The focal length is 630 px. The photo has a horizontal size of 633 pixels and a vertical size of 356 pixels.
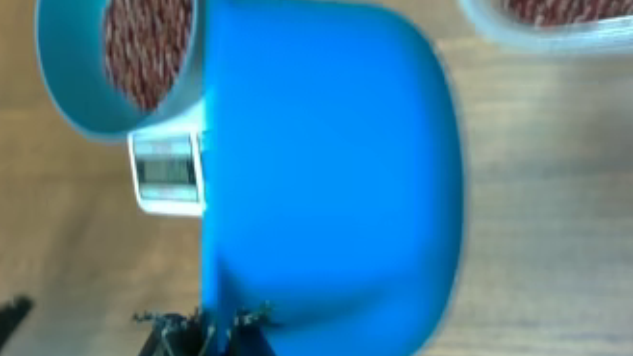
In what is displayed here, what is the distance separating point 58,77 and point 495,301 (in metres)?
0.330

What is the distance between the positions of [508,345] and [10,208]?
52.2 cm

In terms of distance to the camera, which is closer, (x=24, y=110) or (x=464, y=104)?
(x=464, y=104)

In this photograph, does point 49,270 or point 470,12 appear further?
point 49,270

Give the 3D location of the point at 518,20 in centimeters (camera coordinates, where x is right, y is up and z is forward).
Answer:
(9.8, 7.8, 31.8)

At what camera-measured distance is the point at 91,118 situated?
43.0cm

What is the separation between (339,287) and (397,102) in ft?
0.111

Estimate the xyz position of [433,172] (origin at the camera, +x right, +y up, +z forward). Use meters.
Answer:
(0.020, 0.001, 0.113)

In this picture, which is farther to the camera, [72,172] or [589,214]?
[72,172]

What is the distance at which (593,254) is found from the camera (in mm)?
357

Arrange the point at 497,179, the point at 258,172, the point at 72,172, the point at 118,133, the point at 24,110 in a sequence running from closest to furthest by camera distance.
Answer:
1. the point at 258,172
2. the point at 497,179
3. the point at 118,133
4. the point at 72,172
5. the point at 24,110

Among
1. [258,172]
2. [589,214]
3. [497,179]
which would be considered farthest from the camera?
[497,179]

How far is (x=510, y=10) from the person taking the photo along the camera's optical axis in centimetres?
32.1

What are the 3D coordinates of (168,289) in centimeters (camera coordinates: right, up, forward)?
(-12.7, -9.4, 52.9)

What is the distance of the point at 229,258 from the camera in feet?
0.328

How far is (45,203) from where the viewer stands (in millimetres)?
619

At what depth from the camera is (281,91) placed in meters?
0.107

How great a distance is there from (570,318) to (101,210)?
395 mm

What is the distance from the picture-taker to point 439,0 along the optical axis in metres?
0.385

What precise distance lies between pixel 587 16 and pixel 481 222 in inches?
5.16

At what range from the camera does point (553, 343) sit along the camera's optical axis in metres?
0.372

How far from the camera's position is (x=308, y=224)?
0.343 ft
